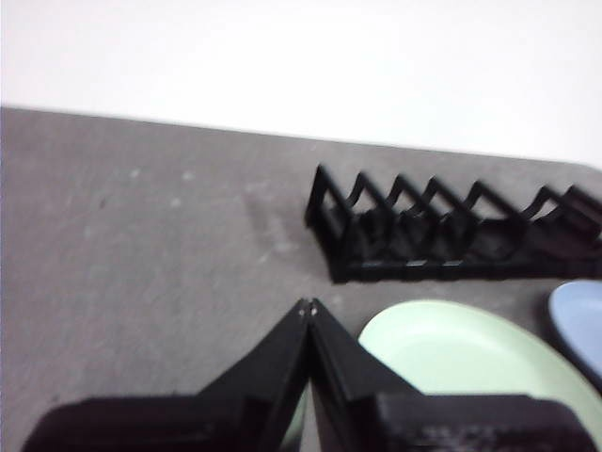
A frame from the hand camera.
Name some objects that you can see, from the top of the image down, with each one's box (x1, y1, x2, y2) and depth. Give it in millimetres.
- black dish rack: [305, 166, 602, 282]; 505 mm
- blue plate: [549, 281, 602, 391]; 470 mm

